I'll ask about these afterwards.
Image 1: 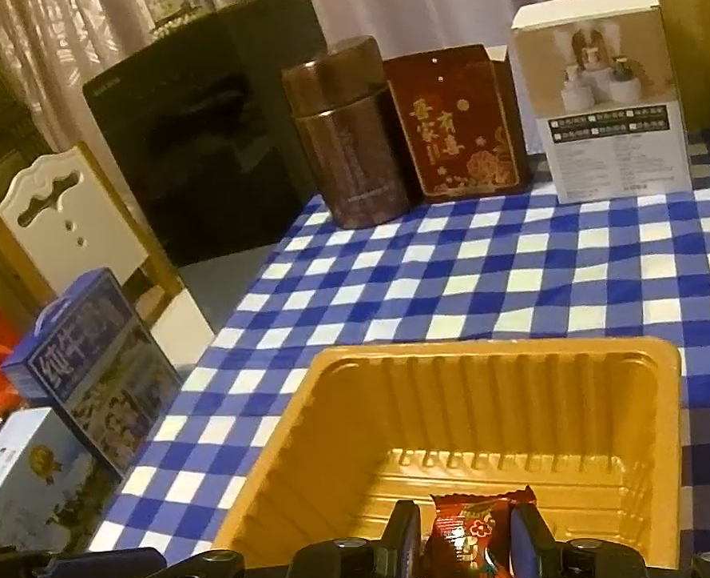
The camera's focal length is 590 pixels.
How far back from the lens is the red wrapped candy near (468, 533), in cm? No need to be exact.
Approx. 12 cm.
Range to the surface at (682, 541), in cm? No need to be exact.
Approx. 24 cm.
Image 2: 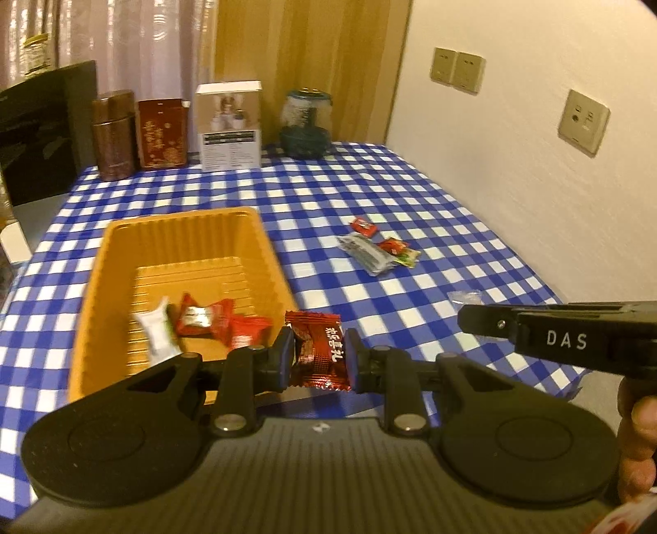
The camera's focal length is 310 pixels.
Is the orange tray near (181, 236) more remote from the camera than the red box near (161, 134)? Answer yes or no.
No.
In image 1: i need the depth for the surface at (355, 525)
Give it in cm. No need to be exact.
Approx. 33 cm.
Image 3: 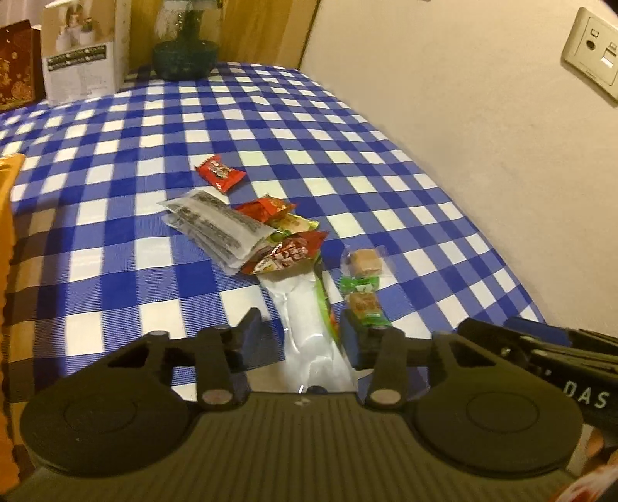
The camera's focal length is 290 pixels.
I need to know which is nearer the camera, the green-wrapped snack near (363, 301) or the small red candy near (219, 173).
The green-wrapped snack.
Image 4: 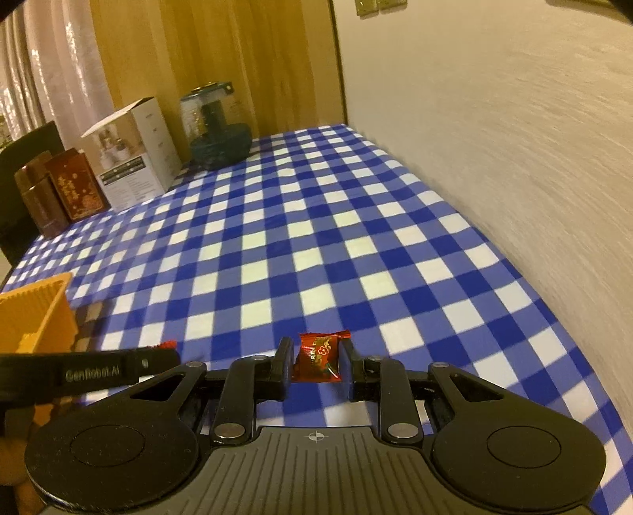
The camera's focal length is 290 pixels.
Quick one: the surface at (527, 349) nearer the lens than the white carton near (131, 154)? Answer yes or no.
Yes.
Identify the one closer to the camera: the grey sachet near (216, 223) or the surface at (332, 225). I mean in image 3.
The grey sachet near (216, 223).
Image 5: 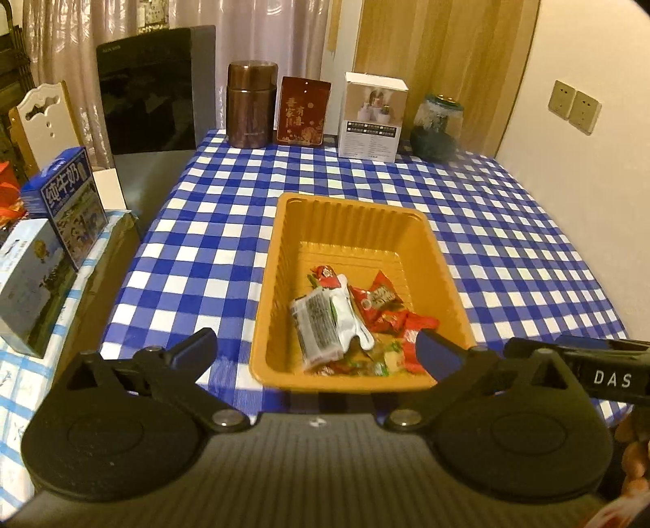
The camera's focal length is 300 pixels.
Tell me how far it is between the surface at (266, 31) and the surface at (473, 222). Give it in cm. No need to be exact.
Approx. 135 cm.
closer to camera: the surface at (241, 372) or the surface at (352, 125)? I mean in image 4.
The surface at (241, 372).
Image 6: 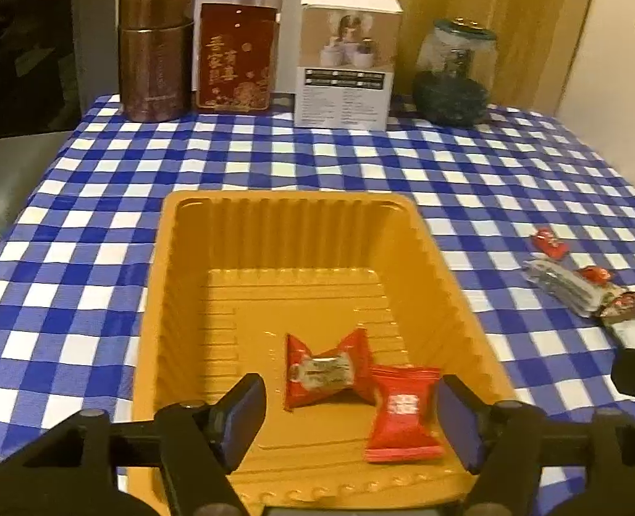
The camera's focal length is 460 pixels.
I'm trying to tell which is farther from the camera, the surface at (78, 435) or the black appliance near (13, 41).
The black appliance near (13, 41).
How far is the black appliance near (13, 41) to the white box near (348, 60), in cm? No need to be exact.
Approx. 62 cm.
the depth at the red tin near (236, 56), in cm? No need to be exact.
Approx. 60 cm.
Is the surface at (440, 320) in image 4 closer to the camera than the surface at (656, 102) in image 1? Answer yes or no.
Yes.
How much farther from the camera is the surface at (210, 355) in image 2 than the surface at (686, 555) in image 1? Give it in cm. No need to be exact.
6 cm.
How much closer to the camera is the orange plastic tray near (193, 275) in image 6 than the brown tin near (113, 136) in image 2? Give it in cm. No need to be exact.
16 cm.
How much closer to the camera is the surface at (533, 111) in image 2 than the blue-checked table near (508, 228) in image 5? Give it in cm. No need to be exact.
13 cm.
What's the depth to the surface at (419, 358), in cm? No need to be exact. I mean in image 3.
Approx. 9 cm.
